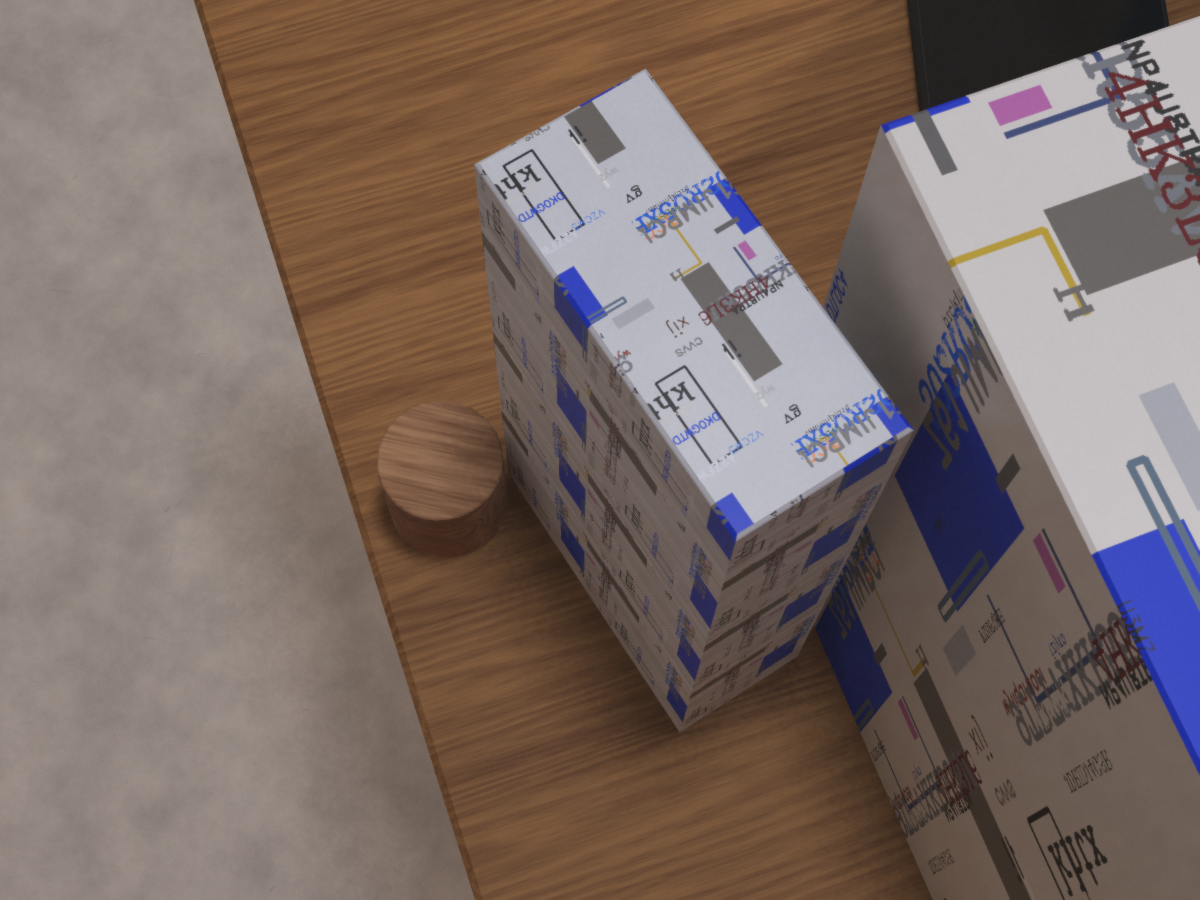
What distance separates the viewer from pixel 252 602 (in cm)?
135.5

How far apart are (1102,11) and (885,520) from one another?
234 millimetres

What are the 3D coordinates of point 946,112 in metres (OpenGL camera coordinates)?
(0.058, 0.056, -0.303)

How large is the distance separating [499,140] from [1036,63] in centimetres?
16.0

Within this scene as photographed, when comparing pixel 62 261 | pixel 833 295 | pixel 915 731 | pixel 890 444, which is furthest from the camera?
pixel 62 261

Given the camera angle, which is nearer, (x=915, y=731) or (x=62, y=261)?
(x=915, y=731)

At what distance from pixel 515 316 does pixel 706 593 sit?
7.0 centimetres

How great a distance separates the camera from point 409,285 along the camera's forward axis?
1.708 feet

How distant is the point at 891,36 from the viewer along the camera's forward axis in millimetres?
550

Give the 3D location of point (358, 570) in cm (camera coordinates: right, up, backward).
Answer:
(-18.1, -9.0, -136.5)

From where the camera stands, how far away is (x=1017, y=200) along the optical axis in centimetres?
29.8

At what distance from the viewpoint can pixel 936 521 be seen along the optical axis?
13.76 inches

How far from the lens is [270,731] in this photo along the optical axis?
1.324 m

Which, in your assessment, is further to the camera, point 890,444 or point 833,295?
point 833,295

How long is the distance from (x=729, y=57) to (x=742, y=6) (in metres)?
0.018

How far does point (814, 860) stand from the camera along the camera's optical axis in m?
0.469

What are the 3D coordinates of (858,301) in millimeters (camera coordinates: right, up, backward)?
(50, 28, -349)

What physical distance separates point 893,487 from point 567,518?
0.356ft

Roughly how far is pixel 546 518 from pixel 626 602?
0.164 ft

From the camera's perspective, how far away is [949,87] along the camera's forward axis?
21.05 inches

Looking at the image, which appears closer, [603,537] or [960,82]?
[603,537]

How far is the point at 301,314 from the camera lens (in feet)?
1.697

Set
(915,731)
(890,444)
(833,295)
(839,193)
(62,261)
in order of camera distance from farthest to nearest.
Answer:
1. (62,261)
2. (839,193)
3. (915,731)
4. (833,295)
5. (890,444)
